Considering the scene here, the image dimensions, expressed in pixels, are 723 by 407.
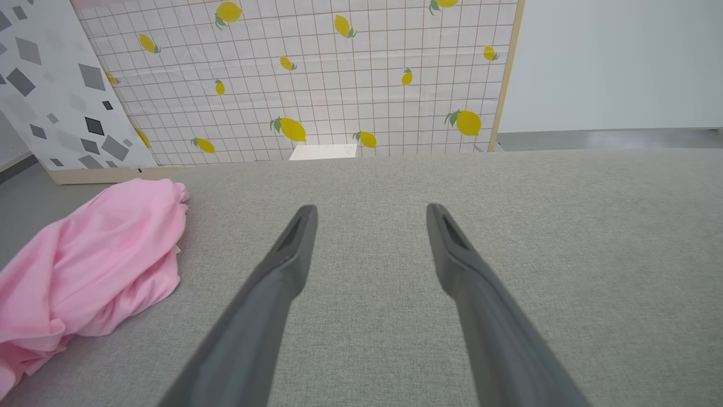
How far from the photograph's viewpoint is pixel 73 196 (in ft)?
3.63

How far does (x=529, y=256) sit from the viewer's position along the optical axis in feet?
0.84

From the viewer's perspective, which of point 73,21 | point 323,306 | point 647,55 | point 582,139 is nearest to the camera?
point 323,306

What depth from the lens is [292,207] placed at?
0.35 m

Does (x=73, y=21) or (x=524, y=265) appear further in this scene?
(x=73, y=21)

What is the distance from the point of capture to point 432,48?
77.3 centimetres

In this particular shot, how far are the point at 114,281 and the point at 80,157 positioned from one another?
1301mm

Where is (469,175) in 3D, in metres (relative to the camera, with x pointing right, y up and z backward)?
(0.152, 0.023, -0.382)

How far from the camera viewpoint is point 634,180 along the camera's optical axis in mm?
344

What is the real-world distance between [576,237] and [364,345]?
23.7 cm

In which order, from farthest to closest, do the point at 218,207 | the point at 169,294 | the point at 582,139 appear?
the point at 582,139 > the point at 218,207 > the point at 169,294

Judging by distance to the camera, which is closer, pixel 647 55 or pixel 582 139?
pixel 647 55

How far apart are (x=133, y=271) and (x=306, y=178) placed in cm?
23.0

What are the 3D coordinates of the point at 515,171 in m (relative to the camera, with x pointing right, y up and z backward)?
(0.218, 0.028, -0.382)

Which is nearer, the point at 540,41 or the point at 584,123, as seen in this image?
the point at 540,41

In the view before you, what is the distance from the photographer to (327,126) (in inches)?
36.71

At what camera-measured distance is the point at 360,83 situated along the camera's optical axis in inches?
33.10

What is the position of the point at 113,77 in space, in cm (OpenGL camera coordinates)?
(-80.6, 37.4, -86.3)

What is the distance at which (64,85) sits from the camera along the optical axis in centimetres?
88.3

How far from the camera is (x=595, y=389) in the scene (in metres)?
0.17

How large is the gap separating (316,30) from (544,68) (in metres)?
0.77

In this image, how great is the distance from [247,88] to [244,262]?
2.463ft

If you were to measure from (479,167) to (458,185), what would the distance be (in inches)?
2.53
